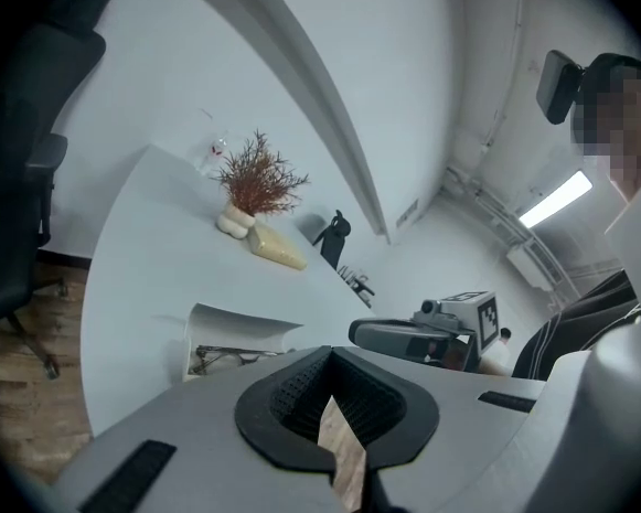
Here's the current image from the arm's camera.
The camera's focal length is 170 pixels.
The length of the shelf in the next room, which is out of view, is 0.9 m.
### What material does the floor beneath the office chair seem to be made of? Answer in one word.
Wood

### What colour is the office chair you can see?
The office chair is black.

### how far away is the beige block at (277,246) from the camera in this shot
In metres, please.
roughly 0.509 m

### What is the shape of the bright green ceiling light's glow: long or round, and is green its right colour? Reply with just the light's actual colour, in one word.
White

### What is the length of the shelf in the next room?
The shelf in the next room is 0.9 m long.

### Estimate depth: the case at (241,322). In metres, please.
roughly 0.203 m

